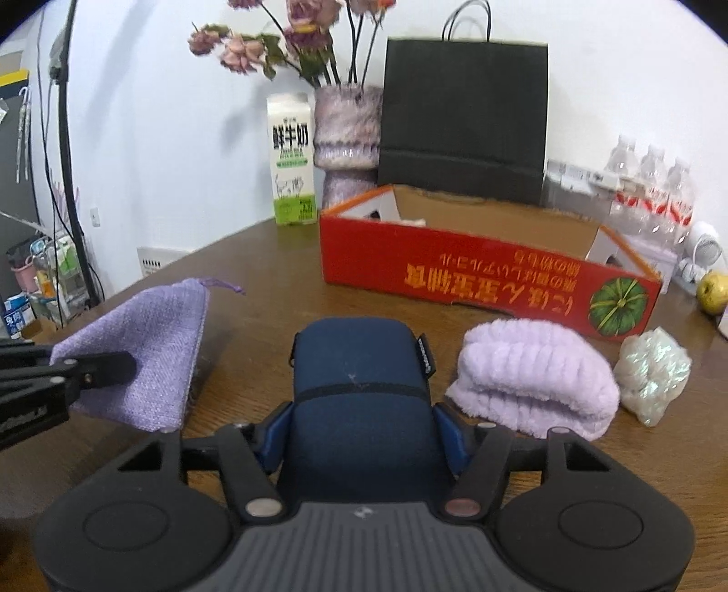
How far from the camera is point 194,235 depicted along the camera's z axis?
0.887 metres

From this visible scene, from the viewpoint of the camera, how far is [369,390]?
131 millimetres

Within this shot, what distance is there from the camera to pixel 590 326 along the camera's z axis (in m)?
0.258

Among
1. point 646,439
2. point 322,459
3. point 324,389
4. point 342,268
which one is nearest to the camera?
point 322,459

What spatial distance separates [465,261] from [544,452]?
221mm

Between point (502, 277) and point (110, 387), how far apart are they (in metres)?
0.302

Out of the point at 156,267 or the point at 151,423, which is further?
the point at 156,267

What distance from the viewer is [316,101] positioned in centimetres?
46.8

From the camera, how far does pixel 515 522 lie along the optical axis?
1.94 inches

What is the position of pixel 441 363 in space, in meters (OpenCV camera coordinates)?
(0.054, 0.025, 0.237)

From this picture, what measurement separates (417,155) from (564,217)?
0.239m

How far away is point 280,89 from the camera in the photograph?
0.586m

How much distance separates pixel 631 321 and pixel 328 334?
270 mm

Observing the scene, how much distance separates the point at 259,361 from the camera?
0.236m

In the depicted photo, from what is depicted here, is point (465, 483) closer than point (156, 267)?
Yes

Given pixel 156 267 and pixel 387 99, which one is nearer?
pixel 387 99

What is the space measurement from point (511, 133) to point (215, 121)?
27.45 inches

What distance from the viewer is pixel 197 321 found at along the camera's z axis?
0.674 ft

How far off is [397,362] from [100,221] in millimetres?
1585

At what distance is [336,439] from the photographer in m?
0.113

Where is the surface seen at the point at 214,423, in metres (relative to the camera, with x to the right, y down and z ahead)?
(-0.091, 0.057, 0.184)

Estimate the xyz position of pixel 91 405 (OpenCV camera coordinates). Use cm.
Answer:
(-16.1, 4.5, 14.6)

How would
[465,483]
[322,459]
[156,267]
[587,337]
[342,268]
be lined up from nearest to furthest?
1. [465,483]
2. [322,459]
3. [587,337]
4. [342,268]
5. [156,267]
